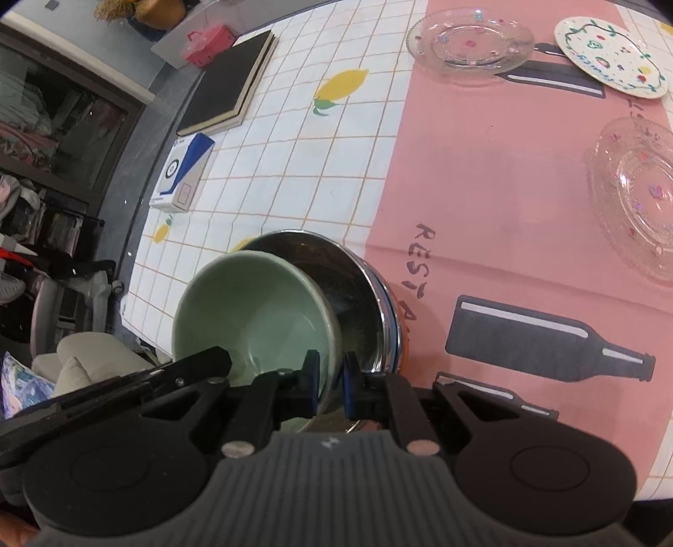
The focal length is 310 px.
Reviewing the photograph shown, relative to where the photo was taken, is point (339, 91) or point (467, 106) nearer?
point (467, 106)

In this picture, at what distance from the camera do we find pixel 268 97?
391mm

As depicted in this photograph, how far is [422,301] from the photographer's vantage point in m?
0.24

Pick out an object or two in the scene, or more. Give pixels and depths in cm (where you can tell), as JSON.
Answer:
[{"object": "steel bowl", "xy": [357, 290], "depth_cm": 15.0}, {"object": "table", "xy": [462, 168], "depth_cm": 24.1}, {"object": "painted plate", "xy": [609, 57]}]

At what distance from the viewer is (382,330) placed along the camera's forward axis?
0.14 metres

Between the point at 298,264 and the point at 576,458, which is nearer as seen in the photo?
the point at 576,458

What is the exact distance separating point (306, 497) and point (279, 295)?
0.13 metres

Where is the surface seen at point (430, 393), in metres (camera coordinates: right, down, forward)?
(0.030, 0.033, 0.089)

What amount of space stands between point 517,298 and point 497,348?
3.9cm

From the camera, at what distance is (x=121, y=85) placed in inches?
62.94

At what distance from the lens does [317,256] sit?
15.9 centimetres

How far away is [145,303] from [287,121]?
33.6 centimetres

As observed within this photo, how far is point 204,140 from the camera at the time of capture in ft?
1.35

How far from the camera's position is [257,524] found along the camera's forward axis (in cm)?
3.6

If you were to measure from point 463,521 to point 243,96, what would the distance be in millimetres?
504

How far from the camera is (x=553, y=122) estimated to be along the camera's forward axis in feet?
0.67

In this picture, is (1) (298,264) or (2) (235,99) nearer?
(1) (298,264)

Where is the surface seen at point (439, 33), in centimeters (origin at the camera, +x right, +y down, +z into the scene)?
(13.1, -30.5, 27.7)
